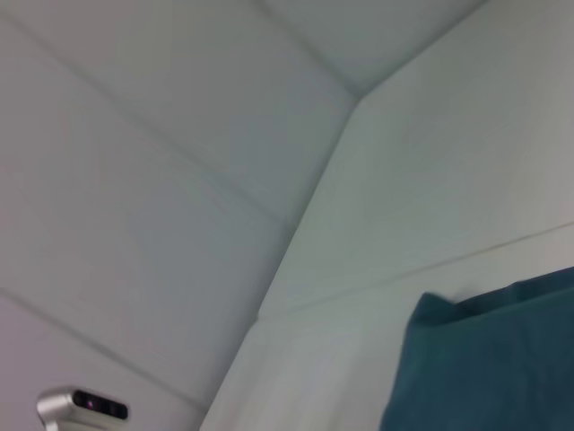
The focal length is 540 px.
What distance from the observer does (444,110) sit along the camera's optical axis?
855mm

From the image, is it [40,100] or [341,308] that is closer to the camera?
[341,308]

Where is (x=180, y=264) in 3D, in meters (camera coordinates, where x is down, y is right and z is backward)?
(0.088, -0.209, -1.019)

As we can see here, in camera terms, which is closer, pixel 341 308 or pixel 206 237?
pixel 341 308

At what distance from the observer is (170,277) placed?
3.299 ft

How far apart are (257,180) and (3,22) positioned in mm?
533

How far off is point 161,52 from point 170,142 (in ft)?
0.596

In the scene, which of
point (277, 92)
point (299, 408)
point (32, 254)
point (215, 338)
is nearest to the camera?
point (299, 408)

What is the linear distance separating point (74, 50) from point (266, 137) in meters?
0.400

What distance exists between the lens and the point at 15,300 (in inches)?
34.55

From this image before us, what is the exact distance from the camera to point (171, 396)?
37.91 inches

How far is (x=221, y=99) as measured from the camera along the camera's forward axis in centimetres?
112.3

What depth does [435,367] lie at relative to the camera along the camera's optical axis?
513 mm

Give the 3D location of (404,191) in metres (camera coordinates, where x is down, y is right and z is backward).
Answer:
(-0.038, 0.166, -0.800)

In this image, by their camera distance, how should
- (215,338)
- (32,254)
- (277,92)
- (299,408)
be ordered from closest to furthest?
(299,408)
(32,254)
(215,338)
(277,92)

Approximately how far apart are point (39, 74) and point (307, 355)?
67.1 centimetres

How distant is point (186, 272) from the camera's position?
3.351 ft

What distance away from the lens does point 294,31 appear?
1.226 m

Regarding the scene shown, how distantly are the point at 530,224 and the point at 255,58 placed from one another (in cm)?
80.4

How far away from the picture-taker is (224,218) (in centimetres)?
107.9

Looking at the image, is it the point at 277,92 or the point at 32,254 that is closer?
the point at 32,254

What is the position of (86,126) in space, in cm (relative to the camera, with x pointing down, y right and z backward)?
(-16.4, -36.9, -98.2)

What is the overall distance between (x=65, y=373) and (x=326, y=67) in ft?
2.759
